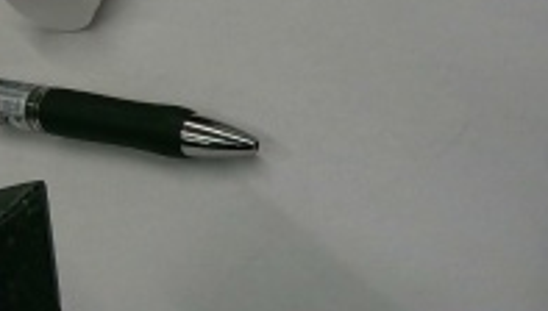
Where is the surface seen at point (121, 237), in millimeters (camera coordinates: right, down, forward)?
(-34, 18, 134)

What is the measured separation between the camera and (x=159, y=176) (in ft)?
0.462

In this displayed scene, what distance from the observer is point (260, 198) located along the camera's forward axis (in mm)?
132

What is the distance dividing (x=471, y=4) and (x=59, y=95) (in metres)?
0.102

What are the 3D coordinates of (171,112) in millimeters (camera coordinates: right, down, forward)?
(-23, -10, 138)

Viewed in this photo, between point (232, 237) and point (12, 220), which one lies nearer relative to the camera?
point (12, 220)

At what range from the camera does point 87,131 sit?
14.3 centimetres

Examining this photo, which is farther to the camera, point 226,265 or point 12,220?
point 226,265

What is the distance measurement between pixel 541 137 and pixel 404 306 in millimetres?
46

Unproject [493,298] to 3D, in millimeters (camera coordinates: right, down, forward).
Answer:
(41, 26, 110)

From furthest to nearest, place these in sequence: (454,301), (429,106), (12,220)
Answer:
(429,106) > (454,301) > (12,220)

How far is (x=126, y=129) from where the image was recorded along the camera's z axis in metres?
0.139

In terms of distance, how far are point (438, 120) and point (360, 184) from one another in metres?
0.023

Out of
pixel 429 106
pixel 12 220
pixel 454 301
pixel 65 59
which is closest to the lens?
pixel 12 220

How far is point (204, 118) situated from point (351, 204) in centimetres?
3.9

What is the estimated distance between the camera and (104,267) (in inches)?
5.16

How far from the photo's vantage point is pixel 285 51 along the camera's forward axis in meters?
0.152

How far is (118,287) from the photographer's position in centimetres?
12.8

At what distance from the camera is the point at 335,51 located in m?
0.148

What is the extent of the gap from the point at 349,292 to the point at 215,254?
0.029 m

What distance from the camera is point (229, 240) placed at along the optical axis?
12.8cm

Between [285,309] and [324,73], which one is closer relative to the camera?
[285,309]

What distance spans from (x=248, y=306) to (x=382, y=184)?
0.037 metres
